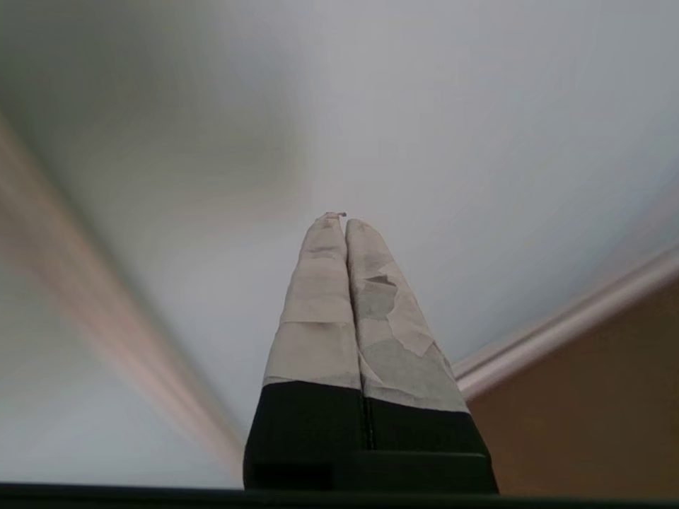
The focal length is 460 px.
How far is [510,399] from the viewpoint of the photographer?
3.041 feet

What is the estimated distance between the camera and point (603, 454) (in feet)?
2.90

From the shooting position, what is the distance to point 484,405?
0.91 metres

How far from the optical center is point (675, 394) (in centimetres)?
96.7

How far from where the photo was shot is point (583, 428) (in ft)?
2.98

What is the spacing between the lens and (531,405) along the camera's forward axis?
0.92 metres

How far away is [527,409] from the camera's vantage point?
36.16 inches

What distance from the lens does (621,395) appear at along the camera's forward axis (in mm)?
960

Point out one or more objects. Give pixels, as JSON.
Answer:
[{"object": "pale door glass", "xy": [447, 105]}]
